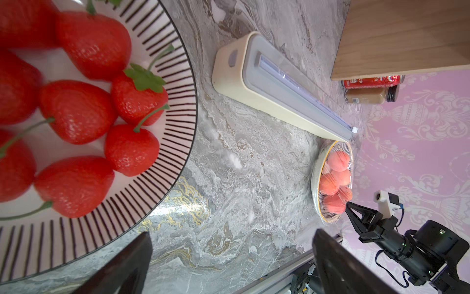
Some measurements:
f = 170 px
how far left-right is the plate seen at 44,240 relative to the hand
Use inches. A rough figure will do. Left 5 inches
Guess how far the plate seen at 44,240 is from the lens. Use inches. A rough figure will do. 4 inches
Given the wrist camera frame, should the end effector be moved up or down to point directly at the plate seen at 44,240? Down
